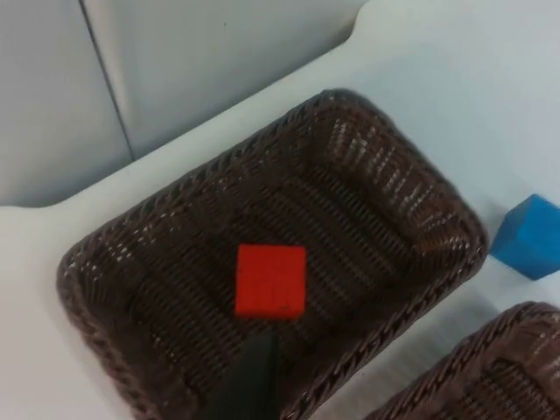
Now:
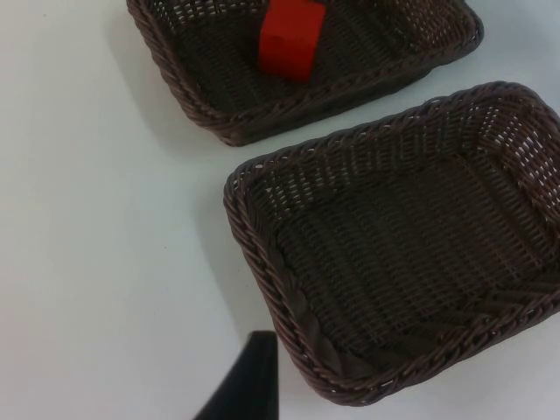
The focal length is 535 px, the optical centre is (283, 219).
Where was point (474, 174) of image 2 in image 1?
[497, 400]
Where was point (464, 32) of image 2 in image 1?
[464, 238]
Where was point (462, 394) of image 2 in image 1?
out of view
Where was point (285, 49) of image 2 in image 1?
[267, 314]
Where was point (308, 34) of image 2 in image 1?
[292, 296]
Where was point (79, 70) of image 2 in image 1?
[16, 356]
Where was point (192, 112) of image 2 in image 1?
out of view
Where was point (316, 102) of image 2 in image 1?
[320, 401]
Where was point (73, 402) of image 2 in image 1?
out of view
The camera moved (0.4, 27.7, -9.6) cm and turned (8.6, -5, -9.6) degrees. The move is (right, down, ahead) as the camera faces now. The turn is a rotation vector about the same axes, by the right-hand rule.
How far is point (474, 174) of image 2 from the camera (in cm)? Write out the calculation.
In image 1: (497, 400)
Lens distortion: small
With the camera's turn undone = (497, 400) rotated by (-8.6, 5, 9.6) degrees = (526, 547)
Shift in y = 547 − 174 = 373 px
Pixels from centre = 547 − 219 = 328 px
Depth = (focal length × move down − pixels from centre × move ahead) ÷ shift = (535 × 27.7 − 328 × (-9.6)) ÷ 373 = (14819.5 − (-3148.8)) ÷ 373 = 17968.3 ÷ 373 = 48.2 cm
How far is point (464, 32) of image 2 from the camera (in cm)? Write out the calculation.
In image 1: (464, 238)
Lens distortion: small
With the camera's turn undone = (464, 238) rotated by (-8.6, 5, 9.6) degrees = (509, 357)
Shift in y = 357 − 32 = 325 px
Pixels from centre = 357 − 219 = 138 px
Depth = (focal length × move down − pixels from centre × move ahead) ÷ shift = (535 × 27.7 − 138 × (-9.6)) ÷ 325 = (14819.5 − (-1324.8)) ÷ 325 = 16144.3 ÷ 325 = 49.7 cm
